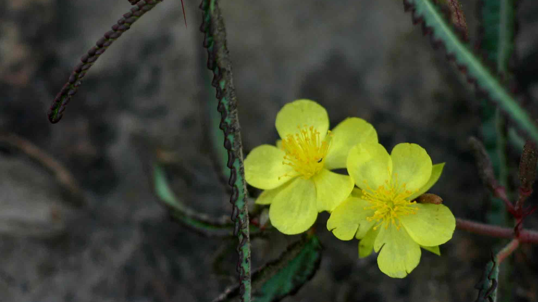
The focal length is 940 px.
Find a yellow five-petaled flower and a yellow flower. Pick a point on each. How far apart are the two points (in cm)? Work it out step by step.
Yellow five-petaled flower: at (305, 165), depth ≈ 13.9 cm
Yellow flower: at (392, 207), depth ≈ 13.5 cm
Difference across the image ≈ 1.4 cm
Depth difference = 13.9 - 13.5 = 0.4 cm
Straight-line distance = sqrt(difference across the image^2 + depth difference^2) = sqrt(1.4^2 + 0.4^2) = 1.5 cm
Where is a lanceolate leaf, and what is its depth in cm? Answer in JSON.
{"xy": [499, 5], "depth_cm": 16.6}
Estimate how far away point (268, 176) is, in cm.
14.1
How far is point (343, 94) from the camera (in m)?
0.195
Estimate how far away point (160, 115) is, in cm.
19.5
